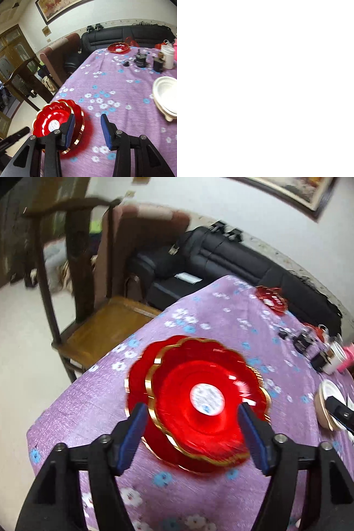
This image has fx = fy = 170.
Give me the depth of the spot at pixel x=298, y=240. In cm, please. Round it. roughly 101 cm
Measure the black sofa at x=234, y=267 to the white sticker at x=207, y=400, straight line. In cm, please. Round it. roughly 146 cm
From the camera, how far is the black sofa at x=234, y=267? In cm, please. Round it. roughly 130 cm
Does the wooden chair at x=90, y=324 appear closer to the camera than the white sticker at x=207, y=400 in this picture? no
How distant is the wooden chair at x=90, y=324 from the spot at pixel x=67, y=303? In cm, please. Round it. roughly 113 cm
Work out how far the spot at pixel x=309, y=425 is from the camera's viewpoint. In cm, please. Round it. roughly 27 cm
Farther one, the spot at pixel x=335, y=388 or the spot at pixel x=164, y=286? the spot at pixel x=164, y=286
